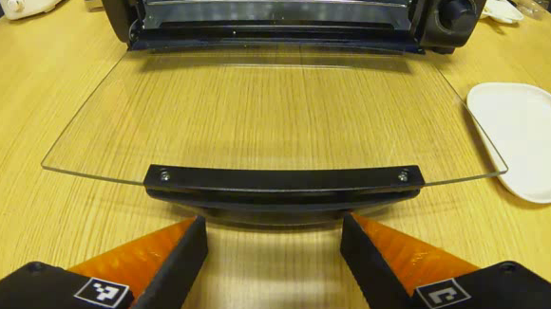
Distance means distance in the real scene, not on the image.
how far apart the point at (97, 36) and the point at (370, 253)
approx. 0.359 metres
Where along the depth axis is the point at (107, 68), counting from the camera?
approx. 0.250 metres
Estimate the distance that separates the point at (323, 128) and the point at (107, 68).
approx. 0.212 metres
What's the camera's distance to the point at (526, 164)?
approx. 0.176 metres
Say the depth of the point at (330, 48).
approx. 0.264 metres
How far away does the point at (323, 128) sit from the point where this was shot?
approx. 0.209 metres
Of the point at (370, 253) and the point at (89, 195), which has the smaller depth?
the point at (370, 253)
